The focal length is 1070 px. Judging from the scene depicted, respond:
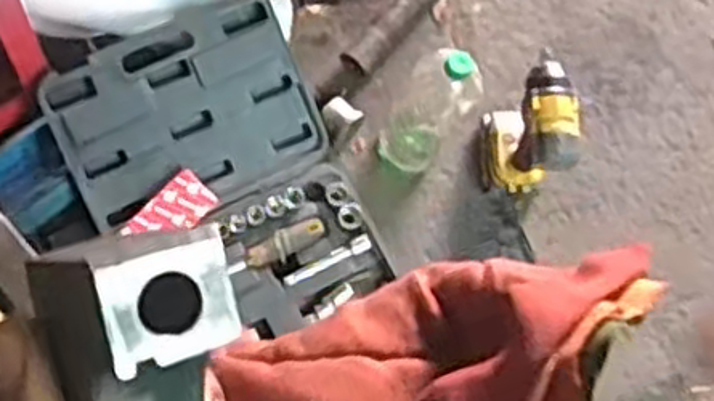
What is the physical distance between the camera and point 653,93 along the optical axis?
65.42 inches

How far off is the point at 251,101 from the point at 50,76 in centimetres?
27.3

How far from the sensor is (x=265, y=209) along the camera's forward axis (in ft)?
4.814

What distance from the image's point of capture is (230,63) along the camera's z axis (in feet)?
4.772

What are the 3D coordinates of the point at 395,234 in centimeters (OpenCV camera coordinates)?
(5.3, 4.7, 151.6)

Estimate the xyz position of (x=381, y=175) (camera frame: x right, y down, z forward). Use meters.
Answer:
(0.033, -0.036, 1.540)

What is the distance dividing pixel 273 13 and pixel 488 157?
0.373 meters

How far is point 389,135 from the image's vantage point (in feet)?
4.956

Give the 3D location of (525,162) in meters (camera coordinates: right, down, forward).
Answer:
(0.230, -0.053, 1.486)

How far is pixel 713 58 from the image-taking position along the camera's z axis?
1694 millimetres

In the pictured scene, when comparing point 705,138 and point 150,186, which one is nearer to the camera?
point 150,186

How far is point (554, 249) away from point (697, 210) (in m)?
0.208

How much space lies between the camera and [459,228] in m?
1.550

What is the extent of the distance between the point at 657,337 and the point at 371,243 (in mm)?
422

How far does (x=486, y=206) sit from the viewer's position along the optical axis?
5.128 ft

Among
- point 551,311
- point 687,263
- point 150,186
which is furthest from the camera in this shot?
point 687,263

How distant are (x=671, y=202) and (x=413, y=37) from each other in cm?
44.5

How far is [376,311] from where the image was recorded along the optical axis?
28.5cm

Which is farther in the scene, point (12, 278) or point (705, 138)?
point (705, 138)

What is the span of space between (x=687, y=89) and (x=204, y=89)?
75.1cm

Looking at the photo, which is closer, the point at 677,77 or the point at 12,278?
the point at 12,278

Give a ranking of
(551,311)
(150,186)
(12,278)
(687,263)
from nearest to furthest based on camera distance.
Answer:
(551,311)
(12,278)
(150,186)
(687,263)

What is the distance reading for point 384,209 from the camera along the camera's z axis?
153.1 cm
